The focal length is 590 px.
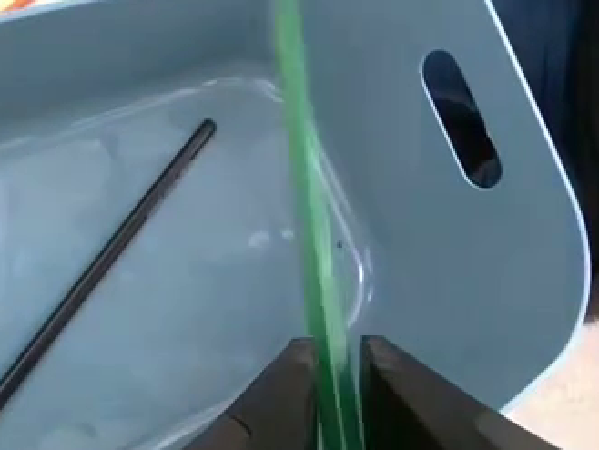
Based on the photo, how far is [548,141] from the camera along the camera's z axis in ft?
0.74

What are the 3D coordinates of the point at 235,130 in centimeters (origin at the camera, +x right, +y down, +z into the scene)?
(-3.2, -4.7, 30.0)

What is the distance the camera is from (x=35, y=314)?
0.792 ft

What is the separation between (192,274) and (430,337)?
113 mm

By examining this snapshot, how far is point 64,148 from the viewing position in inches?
10.24

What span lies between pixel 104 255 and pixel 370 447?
0.19 meters

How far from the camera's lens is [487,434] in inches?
2.62

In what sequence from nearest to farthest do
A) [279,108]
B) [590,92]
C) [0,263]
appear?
[0,263] → [279,108] → [590,92]

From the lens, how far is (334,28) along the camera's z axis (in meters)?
0.27

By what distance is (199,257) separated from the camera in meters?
0.28

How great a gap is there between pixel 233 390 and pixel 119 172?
0.375 feet

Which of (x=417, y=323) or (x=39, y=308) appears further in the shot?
(x=417, y=323)

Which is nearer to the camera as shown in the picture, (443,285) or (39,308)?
(39,308)

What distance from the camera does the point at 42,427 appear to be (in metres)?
0.23

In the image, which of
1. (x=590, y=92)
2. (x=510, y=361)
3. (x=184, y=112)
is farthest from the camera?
(x=590, y=92)

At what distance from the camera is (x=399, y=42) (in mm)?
254

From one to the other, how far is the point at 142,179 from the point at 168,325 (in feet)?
0.23

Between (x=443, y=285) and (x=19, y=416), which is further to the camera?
(x=443, y=285)

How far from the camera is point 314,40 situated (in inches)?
10.70

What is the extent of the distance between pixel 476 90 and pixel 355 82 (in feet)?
0.19

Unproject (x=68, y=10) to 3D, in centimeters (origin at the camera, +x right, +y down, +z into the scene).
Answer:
(-7.6, -7.1, 19.5)

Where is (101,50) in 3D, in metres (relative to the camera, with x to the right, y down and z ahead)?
(-0.076, -0.067, 0.227)

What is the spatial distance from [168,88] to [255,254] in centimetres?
9.0
